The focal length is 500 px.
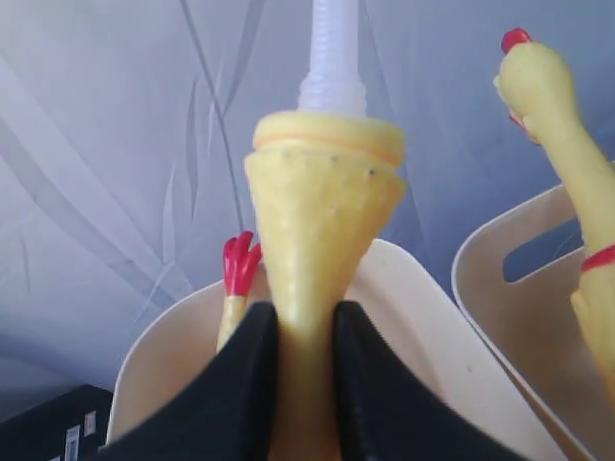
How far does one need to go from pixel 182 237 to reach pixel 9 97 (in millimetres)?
174

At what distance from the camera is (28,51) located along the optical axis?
334 mm

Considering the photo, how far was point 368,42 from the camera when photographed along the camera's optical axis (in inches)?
15.45

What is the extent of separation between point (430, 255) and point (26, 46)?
16.89 inches

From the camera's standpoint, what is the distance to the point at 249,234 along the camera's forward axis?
12.34 inches

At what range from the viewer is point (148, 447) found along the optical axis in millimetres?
63

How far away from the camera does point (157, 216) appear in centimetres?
43.7

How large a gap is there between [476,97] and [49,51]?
1.159 ft

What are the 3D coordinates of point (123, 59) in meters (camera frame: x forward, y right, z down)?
(0.350, -0.131, -0.122)

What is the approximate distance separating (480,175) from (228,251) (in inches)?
12.51

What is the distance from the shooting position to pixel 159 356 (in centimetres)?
29.3

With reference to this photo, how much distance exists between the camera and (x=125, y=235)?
0.443m

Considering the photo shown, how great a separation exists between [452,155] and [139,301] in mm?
338

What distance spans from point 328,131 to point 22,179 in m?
0.367

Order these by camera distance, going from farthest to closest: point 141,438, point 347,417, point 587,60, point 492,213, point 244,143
1. point 492,213
2. point 587,60
3. point 244,143
4. point 347,417
5. point 141,438

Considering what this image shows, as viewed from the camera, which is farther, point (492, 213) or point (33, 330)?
point (492, 213)

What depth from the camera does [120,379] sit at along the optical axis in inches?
10.61

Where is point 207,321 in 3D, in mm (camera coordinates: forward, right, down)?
(311, -61, 56)

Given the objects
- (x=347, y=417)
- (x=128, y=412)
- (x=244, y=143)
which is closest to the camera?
(x=347, y=417)

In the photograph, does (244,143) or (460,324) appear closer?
(460,324)

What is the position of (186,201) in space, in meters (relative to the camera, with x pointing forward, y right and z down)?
(0.434, -0.105, -0.025)

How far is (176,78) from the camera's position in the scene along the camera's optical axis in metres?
0.367

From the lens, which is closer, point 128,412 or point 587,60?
point 128,412
